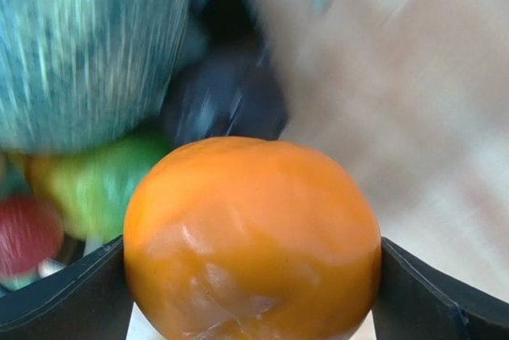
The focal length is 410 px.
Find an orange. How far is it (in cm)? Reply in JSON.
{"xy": [253, 230], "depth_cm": 10.8}
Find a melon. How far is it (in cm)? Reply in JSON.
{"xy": [27, 57], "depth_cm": 13.3}
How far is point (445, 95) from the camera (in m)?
0.213
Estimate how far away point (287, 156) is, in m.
0.119
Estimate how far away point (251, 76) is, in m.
0.176
